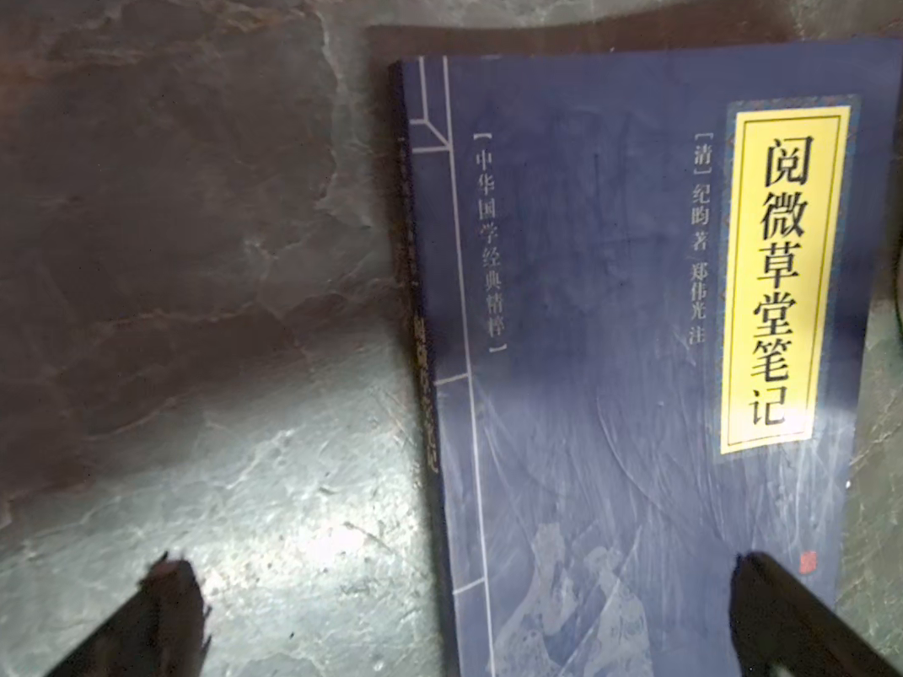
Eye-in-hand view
**Question:** Looking down the gripper's axis, how far ahead of the tips is the cover at pixel (627, 373), in centimetres?
**Answer:** ~6.6 cm

**Question:** In the left-right direction, how far is the cover at pixel (627, 373) from the fingers, in centimetres?
**Answer:** Right by 4.5 cm

